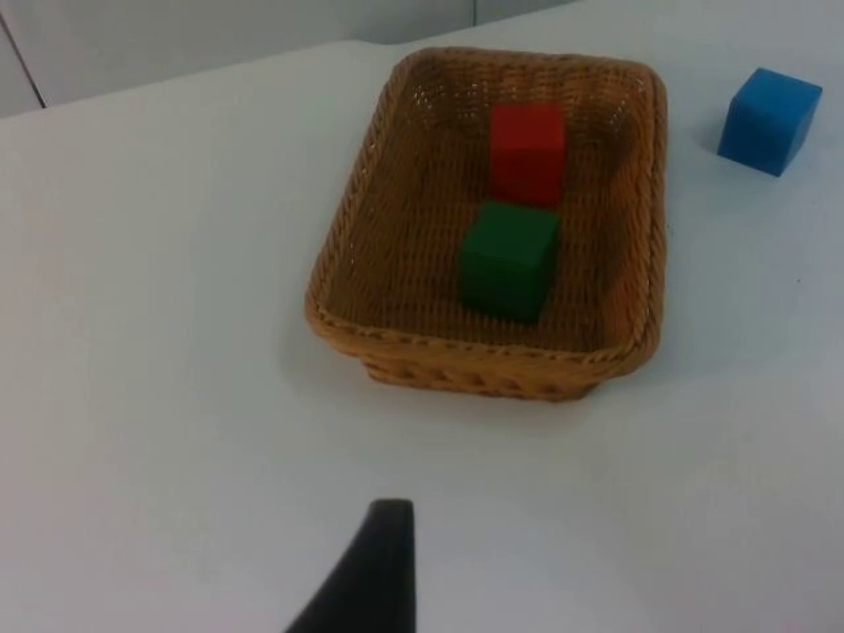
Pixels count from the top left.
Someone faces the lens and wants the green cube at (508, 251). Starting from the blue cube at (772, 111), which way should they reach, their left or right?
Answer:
Right.
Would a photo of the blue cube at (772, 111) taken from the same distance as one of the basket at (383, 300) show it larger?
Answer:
No.
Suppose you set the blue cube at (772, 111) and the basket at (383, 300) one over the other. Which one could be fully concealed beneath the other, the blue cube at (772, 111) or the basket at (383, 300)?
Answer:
The blue cube.
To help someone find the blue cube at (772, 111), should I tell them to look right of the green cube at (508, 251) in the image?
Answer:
Yes.
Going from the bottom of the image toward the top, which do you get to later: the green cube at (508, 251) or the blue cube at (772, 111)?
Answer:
The blue cube.
